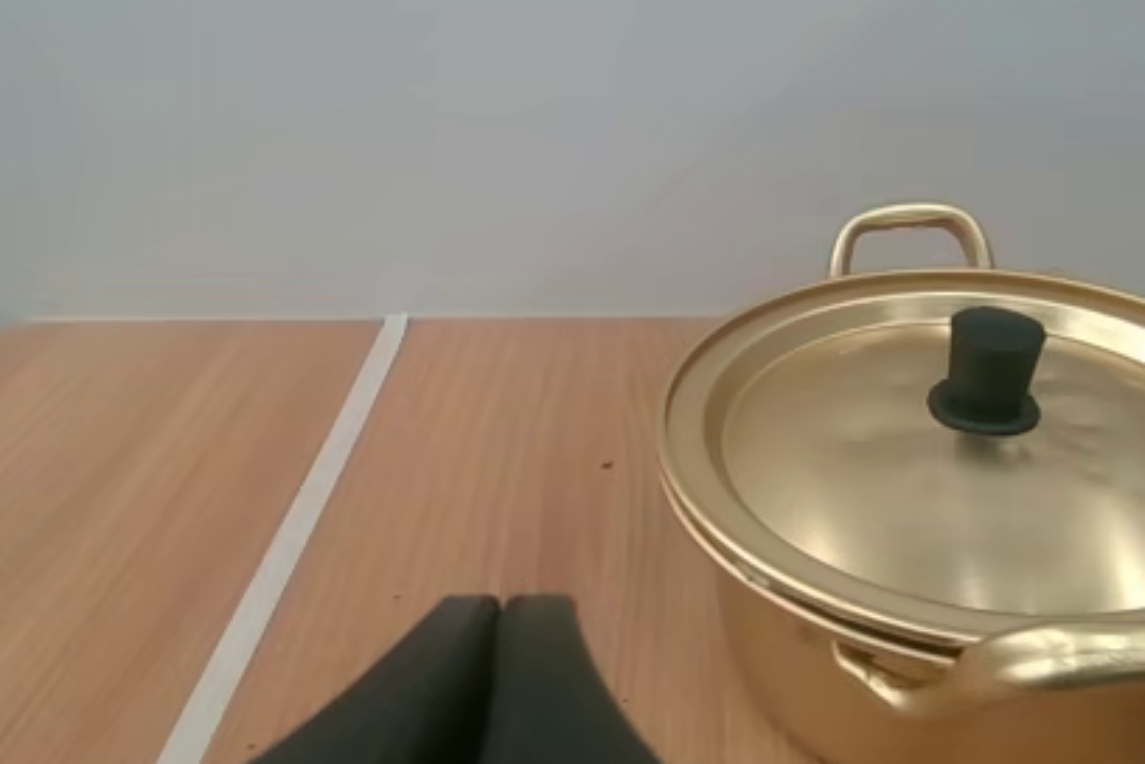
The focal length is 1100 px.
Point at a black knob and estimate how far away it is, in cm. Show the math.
Pixel: (986, 366)
Edge pixels: (980, 430), (993, 307)
Size in the image = sqrt((993 - 980)^2 + (430 - 307)^2) = 124 px
Actual size: about 3.1 cm
Distance from the camera = focal length * actual size / size in the image = 1100 * 3.1 / 124 = 27.5 cm
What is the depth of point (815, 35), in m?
0.425
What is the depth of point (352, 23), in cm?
43.3
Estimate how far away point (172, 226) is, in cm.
48.4
